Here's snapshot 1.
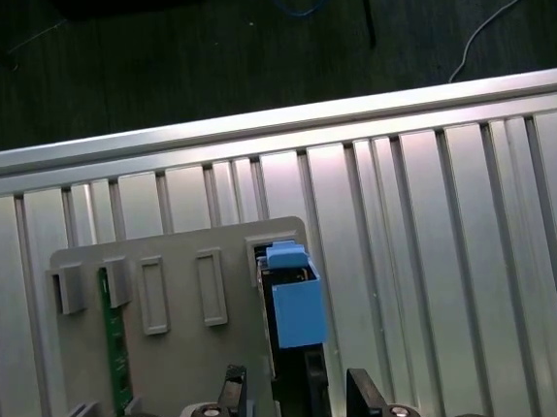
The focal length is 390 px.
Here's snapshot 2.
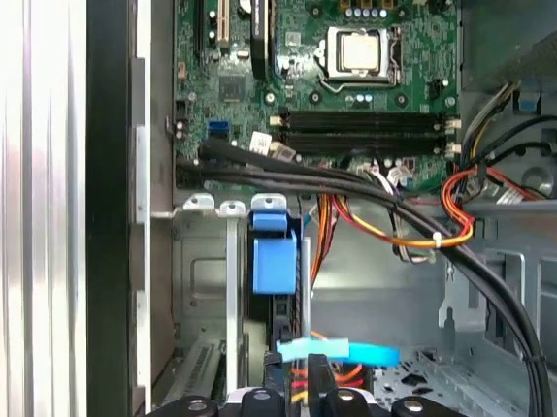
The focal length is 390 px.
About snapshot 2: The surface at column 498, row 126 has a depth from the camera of 35 centimeters.
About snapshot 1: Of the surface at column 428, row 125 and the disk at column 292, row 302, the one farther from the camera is the surface at column 428, row 125.
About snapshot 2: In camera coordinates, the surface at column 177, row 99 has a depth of 33 centimeters.
